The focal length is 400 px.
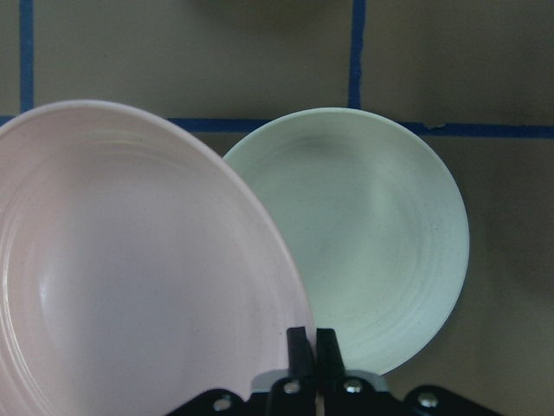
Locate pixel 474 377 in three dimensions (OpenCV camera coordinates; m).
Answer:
(0.159, 0.139, 0.327)

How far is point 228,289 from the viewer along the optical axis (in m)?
0.185

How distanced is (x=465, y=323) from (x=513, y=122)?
0.535 feet

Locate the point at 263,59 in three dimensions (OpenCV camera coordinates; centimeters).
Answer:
(-1.3, -11.0, 29.7)

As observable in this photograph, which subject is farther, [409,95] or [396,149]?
[409,95]

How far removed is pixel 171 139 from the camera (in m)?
0.165

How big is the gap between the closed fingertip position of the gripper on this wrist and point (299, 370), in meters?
0.036

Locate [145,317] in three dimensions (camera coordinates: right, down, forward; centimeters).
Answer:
(-6.4, 5.2, 18.9)

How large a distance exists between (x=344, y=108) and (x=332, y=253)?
10.7cm

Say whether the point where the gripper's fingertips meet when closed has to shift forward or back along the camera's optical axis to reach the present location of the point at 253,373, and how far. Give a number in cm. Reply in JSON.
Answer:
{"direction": "forward", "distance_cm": 2.7}

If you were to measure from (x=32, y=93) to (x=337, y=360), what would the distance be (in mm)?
290

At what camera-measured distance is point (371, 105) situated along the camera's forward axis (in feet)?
0.993

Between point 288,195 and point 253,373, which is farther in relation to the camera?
point 288,195

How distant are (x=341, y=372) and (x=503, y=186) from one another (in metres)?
0.254

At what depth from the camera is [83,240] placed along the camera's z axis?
0.189 m

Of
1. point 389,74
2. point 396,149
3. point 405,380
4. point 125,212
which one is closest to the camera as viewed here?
point 125,212

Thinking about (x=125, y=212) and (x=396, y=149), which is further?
(x=396, y=149)

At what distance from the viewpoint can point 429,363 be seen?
0.325 m

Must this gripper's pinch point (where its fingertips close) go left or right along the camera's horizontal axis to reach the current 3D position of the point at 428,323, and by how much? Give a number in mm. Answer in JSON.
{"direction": "right", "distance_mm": 92}

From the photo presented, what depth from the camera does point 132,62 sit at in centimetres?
29.4

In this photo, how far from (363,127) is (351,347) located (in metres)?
0.164

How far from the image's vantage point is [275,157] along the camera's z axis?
0.292m

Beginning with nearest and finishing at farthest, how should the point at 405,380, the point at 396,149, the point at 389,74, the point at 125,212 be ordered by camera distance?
1. the point at 125,212
2. the point at 396,149
3. the point at 389,74
4. the point at 405,380

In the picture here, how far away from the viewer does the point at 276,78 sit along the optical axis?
298 mm

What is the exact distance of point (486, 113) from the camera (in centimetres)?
30.7

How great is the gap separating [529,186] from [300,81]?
19.7cm

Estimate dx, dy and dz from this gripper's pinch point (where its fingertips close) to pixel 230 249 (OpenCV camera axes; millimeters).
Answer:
(-35, -39, 21)
